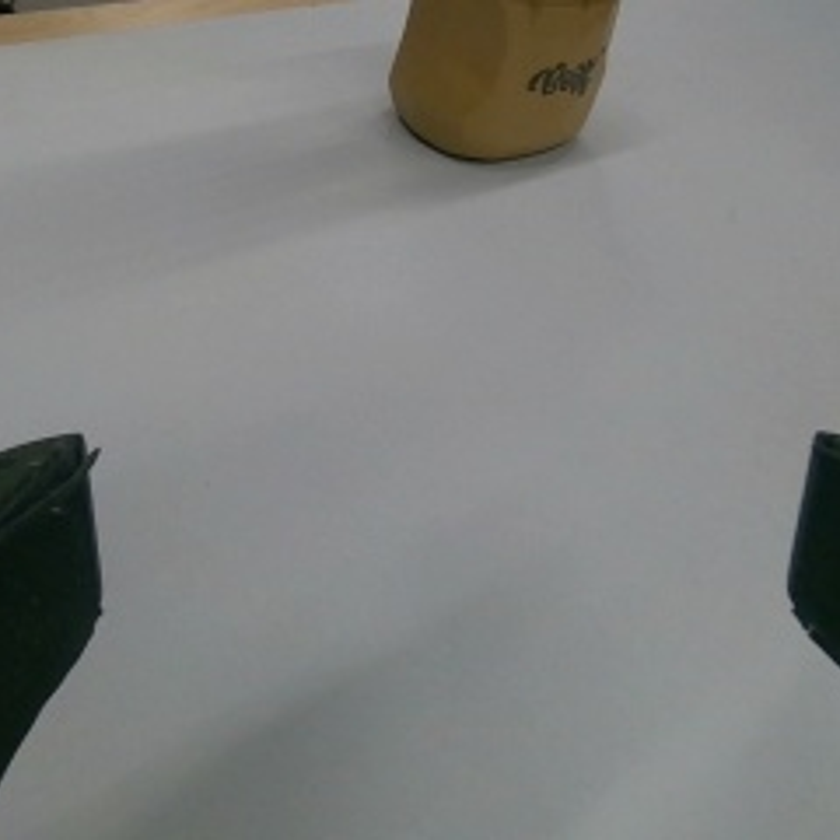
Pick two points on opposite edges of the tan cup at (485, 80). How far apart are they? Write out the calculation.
Actual size ≈ 8.2 cm
Edge pixels: (390, 80), (600, 80)
Apparent size = 600 − 390 = 210 px
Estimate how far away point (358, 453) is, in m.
0.185
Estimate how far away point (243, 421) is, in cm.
18.9
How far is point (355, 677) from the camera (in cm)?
14.5
